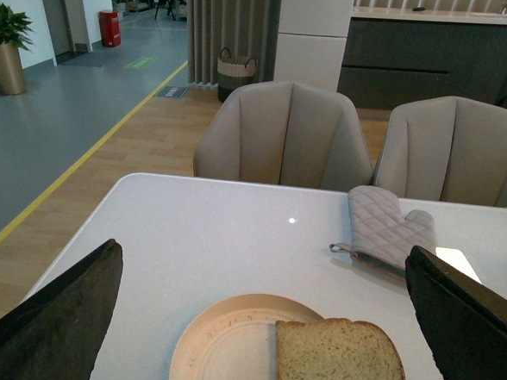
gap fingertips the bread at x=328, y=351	37 cm
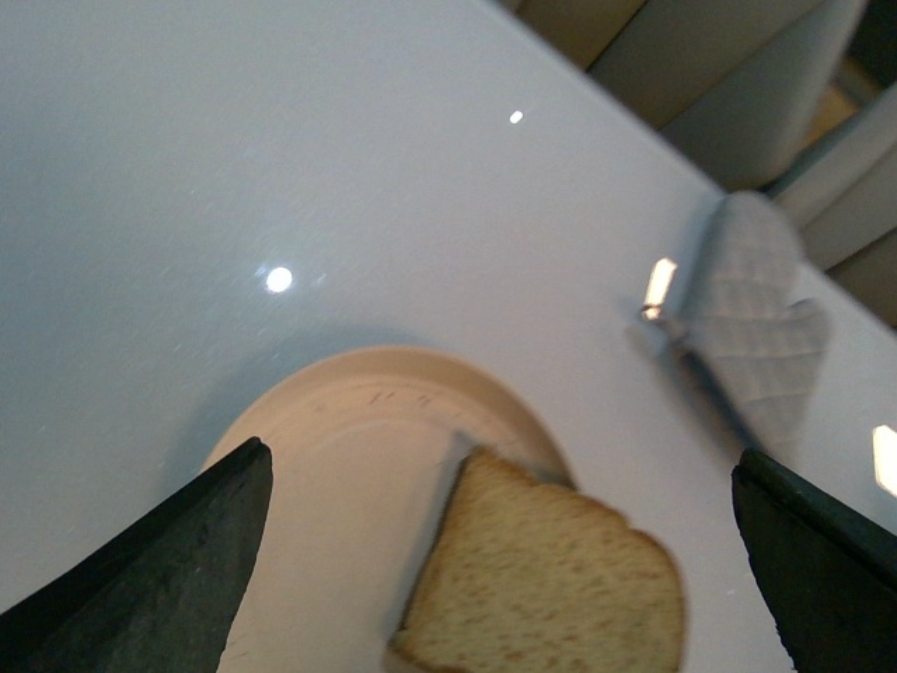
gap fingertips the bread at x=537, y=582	22 cm
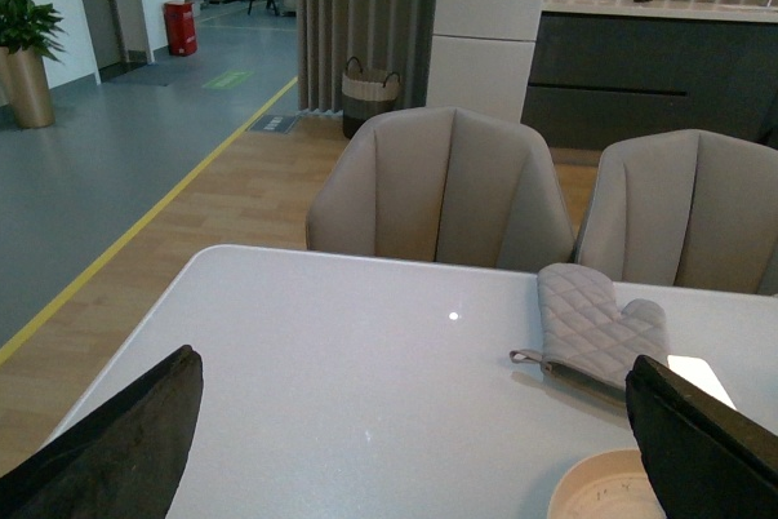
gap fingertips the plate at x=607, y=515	44 cm
